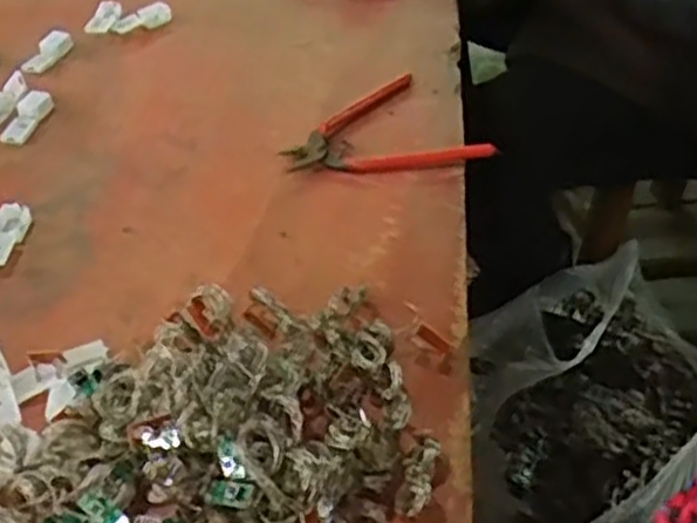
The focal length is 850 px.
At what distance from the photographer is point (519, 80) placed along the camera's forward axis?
949 millimetres

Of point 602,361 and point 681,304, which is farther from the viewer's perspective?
point 681,304

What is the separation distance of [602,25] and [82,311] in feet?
2.074

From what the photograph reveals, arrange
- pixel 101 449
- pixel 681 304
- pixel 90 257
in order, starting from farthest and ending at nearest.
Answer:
1. pixel 681 304
2. pixel 90 257
3. pixel 101 449

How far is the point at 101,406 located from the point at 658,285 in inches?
41.07

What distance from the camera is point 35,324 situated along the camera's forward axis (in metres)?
0.497

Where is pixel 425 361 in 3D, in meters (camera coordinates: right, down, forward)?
(0.042, 0.055, 0.466)

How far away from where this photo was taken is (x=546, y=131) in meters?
0.997

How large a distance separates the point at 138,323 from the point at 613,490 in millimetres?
562

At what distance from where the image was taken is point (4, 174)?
600 mm

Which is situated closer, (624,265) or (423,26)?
(423,26)

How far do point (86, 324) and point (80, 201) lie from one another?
0.118m

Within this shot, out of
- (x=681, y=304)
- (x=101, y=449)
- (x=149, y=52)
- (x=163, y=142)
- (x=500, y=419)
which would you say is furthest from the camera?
(x=681, y=304)

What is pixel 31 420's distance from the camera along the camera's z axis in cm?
43.8

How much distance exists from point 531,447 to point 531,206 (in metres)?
0.366

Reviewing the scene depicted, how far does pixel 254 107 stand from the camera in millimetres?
663

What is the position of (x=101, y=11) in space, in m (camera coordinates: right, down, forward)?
(-0.220, -0.223, 0.756)

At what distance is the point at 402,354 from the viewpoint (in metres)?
0.469

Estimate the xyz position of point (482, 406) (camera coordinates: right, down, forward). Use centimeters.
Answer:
(13.4, 14.5, 84.9)

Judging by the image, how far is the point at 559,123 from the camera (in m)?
0.969

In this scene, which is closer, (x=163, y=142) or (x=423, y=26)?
(x=163, y=142)

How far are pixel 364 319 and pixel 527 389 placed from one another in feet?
1.542

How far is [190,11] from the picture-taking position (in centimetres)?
77.0
